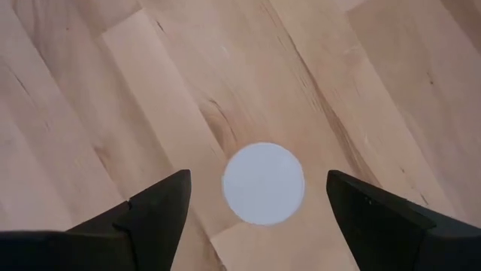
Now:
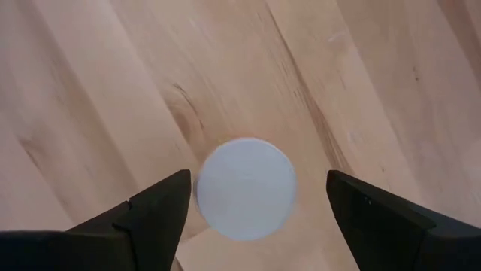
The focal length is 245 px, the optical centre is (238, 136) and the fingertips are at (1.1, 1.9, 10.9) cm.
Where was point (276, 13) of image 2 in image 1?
[294, 35]
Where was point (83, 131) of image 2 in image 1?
[139, 139]
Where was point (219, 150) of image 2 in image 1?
[239, 153]
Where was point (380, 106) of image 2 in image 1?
[396, 110]
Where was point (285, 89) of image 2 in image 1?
[304, 100]
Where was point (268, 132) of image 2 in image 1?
[292, 138]
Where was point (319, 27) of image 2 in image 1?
[333, 43]
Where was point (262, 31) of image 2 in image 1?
[282, 51]
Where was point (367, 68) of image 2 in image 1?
[381, 76]
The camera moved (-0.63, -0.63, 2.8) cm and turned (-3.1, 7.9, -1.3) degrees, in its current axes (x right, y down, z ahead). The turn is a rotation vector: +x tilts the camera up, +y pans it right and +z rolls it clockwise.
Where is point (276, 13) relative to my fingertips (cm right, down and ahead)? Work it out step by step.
In image 1: (294, 35)
Lens distortion: small
With the camera's turn undone = (294, 35) rotated by (3.1, -7.9, 1.3) degrees = (263, 23)
Disparity in x = 263 - 276 = -13 px
Pixels from centre = 263 - 238 = 25 px
Depth = (focal length * move right - pixels from centre * move ahead) / disparity = (245 * (-0.63) - 25 * 2.8) / (-13) = (-154.35 - 70) / (-13) = -224.35 / (-13) = 17.3 cm
Right of the camera = (x - centre x) * depth / focal length = (276 - 238) * 17.3 / 245 = 2.7 cm
Down from the camera = (y - centre y) * depth / focal length = (13 - 136) * 17.3 / 245 = -8.7 cm
From the fingertips = (right, down, depth) - fingertips = (2.7, -8.7, 17.3) - (1.1, 1.9, 10.9) = (1.6, -10.6, 6.4) cm
If I closed now, would that point be between the fingertips? no
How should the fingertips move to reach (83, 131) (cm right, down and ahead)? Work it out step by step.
In image 1: (139, 139)
Lens distortion: small, but the shift is too small to rely on once the turn is undone
Estimated depth ~ 15.8 cm
Right of the camera ~ -10.2 cm
Down from the camera ~ -0.4 cm
From the fingertips = (right, down, depth) - fingertips = (-10.2, -0.4, 15.8) - (1.1, 1.9, 10.9) = (-11.3, -2.3, 4.9) cm
If I closed now, would that point be between the fingertips? no
